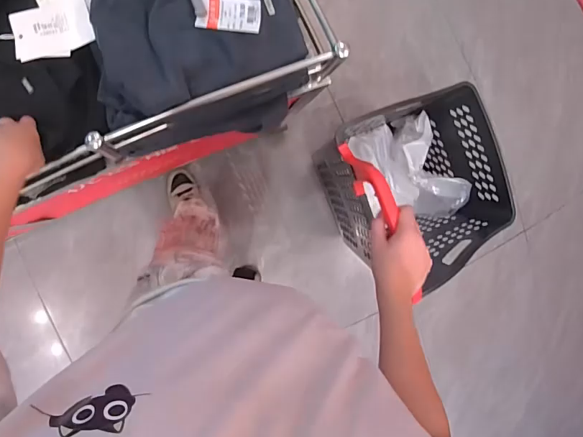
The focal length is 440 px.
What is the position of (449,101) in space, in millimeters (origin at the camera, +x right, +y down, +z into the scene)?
(453, -318, 1147)

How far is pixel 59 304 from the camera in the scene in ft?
4.264

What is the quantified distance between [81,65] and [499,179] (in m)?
1.004

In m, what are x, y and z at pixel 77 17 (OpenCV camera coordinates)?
(-0.298, -0.305, 0.551)

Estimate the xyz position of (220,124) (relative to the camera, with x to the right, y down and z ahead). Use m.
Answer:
(-0.106, -0.145, 0.664)

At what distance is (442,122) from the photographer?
1225mm

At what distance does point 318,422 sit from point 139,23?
522mm

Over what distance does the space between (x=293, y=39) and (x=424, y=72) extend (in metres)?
1.101

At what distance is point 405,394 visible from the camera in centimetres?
47.4

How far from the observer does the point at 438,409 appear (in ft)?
1.499

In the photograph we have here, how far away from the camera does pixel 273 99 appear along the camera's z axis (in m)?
0.672

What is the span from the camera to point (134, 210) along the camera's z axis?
1.376 meters

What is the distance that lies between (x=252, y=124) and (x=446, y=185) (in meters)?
0.757

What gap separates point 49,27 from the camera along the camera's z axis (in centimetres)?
52.9

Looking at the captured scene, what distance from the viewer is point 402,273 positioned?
0.602 metres

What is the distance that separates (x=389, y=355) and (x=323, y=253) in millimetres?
938

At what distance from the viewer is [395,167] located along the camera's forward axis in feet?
4.224
